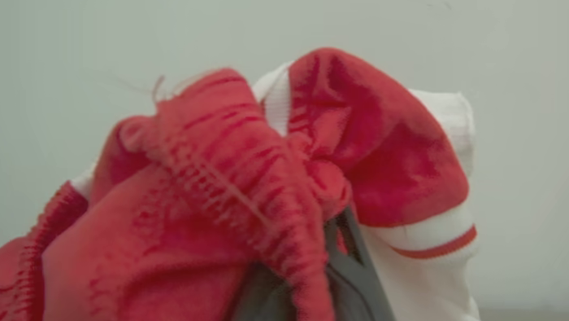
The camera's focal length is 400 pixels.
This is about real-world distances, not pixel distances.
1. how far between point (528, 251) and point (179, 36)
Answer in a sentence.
The straight-line distance between point (528, 251) and point (179, 36) is 0.766 meters.
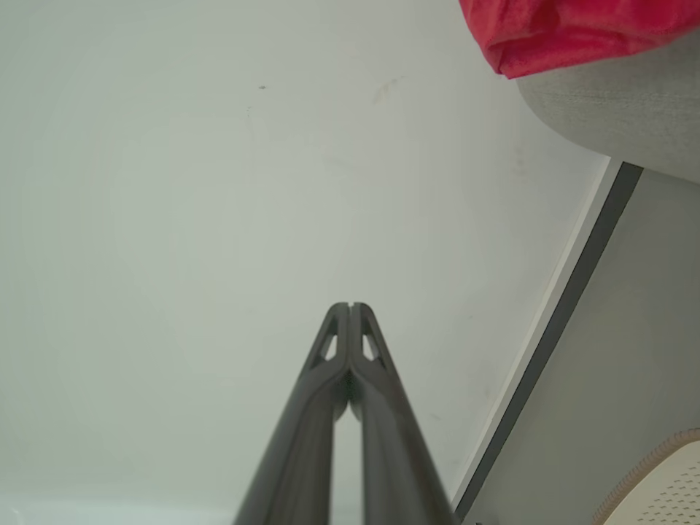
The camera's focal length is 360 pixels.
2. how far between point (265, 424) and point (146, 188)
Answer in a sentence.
The straight-line distance between point (265, 424) and point (146, 188) is 0.526 meters.
